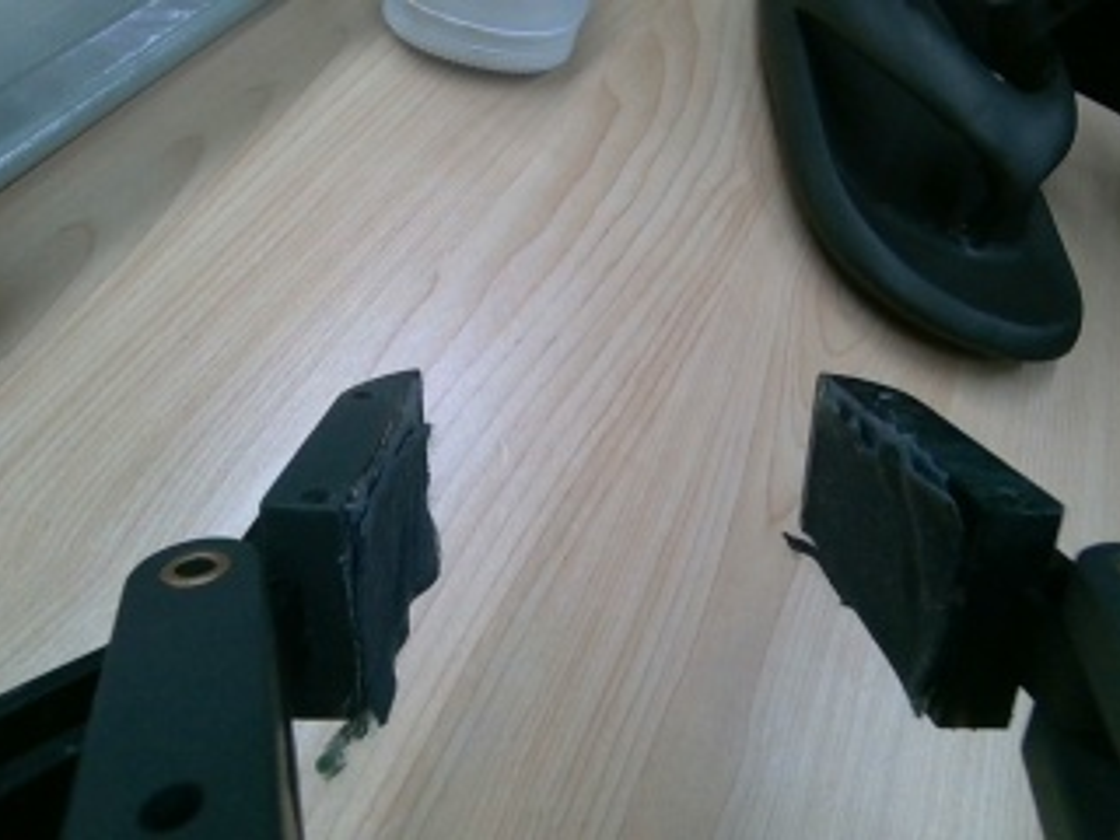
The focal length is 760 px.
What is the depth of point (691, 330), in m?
0.26
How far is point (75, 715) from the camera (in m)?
0.07
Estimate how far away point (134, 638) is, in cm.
6.2
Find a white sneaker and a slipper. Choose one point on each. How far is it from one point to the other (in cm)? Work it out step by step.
White sneaker: pixel (509, 36), depth ≈ 28.0 cm
Slipper: pixel (925, 134), depth ≈ 30.5 cm
Offset in the image plane ≈ 16.9 cm
Depth offset = 30.5 − 28.0 = 2.5 cm
Straight-line distance = √(offset in the image plane² + depth offset²) = √(16.9² + 2.5²) = 17.1 cm
